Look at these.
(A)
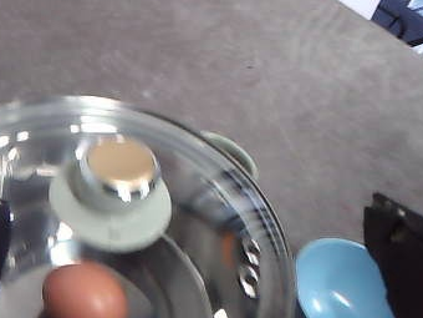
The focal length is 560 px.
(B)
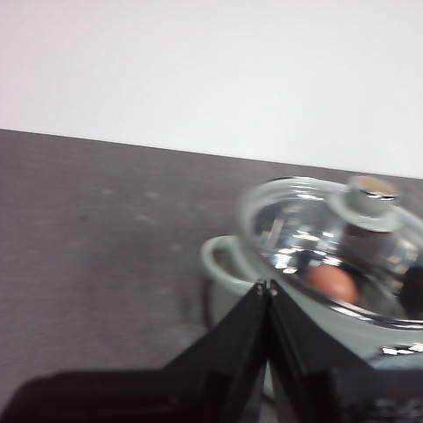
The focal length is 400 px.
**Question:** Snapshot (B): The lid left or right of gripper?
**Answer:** right

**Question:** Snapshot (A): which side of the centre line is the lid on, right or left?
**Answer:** left

